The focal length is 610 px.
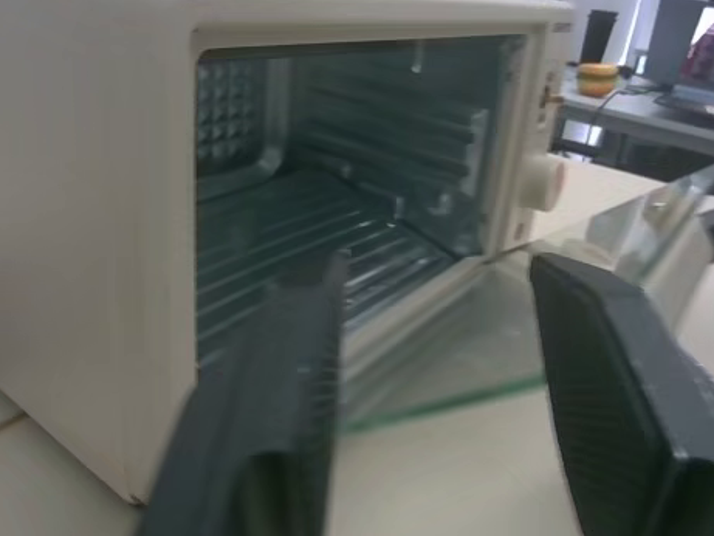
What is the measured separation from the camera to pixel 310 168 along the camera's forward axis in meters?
0.474

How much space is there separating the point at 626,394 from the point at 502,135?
0.304 m

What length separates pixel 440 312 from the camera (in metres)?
0.343

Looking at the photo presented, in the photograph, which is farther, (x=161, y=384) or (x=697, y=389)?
(x=161, y=384)

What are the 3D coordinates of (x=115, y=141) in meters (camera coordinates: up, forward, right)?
(0.033, 0.161, -0.063)

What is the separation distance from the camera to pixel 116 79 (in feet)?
0.508

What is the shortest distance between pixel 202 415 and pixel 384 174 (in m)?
0.375

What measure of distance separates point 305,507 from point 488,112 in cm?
32.7

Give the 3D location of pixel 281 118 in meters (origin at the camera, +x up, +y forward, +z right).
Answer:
(0.116, 0.470, -0.058)

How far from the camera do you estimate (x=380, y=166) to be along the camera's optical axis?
16.91 inches

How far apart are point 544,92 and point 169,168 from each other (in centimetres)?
25.4

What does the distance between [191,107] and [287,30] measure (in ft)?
0.152

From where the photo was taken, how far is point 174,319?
17.5 cm

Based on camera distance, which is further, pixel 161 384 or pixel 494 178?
pixel 494 178

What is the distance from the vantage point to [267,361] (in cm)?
6.7

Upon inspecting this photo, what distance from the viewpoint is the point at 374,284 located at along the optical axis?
0.348 m

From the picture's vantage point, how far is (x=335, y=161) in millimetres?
457

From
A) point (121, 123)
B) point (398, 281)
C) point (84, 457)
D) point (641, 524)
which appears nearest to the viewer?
point (641, 524)

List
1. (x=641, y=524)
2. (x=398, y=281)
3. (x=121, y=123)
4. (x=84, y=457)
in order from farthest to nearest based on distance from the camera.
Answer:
1. (x=398, y=281)
2. (x=84, y=457)
3. (x=121, y=123)
4. (x=641, y=524)

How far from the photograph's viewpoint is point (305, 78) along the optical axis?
0.450 meters

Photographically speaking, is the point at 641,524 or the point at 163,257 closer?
the point at 641,524

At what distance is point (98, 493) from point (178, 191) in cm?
13.8

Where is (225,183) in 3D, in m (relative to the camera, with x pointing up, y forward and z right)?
(0.061, 0.445, -0.094)
